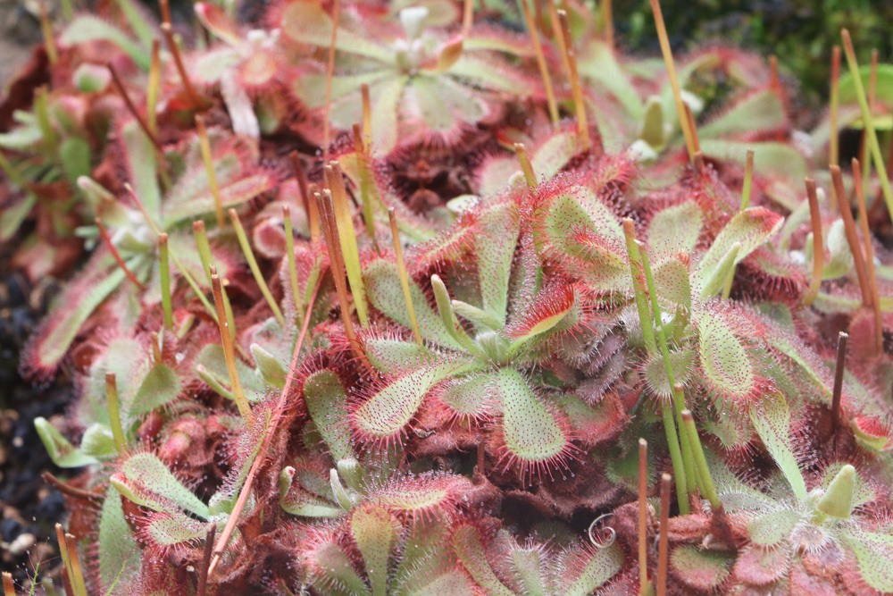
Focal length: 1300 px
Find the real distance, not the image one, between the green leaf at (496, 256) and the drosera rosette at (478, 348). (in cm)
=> 1.9 centimetres
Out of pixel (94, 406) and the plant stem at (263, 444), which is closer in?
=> the plant stem at (263, 444)
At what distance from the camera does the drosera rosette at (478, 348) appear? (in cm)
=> 25.4 centimetres
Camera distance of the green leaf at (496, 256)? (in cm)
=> 25.9 centimetres
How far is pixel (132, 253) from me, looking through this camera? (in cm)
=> 31.8 centimetres
